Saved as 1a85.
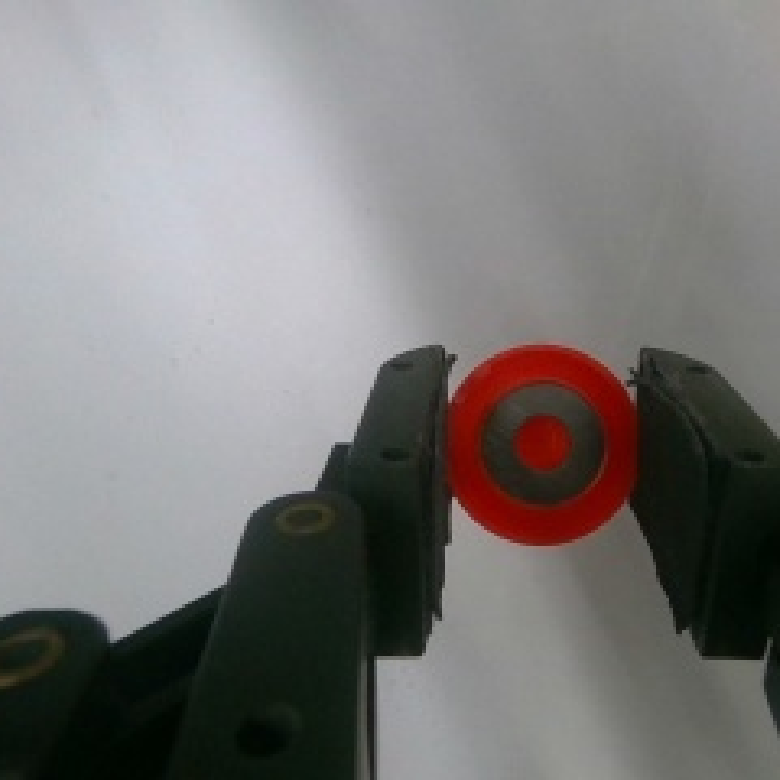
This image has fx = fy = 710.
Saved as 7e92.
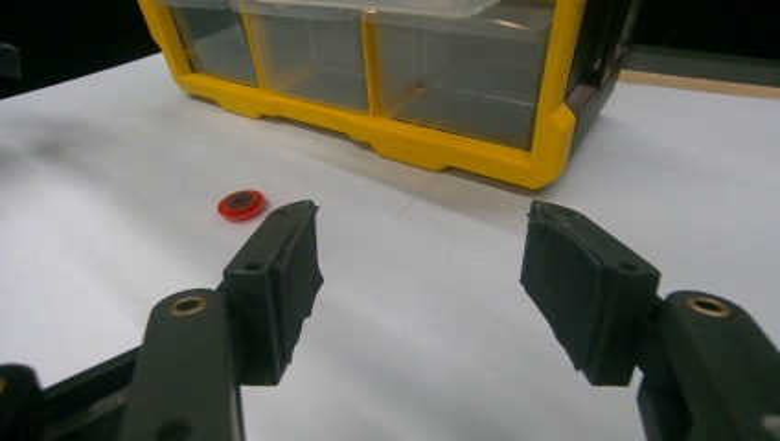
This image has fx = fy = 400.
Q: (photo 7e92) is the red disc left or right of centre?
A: left
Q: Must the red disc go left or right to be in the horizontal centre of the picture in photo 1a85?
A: left
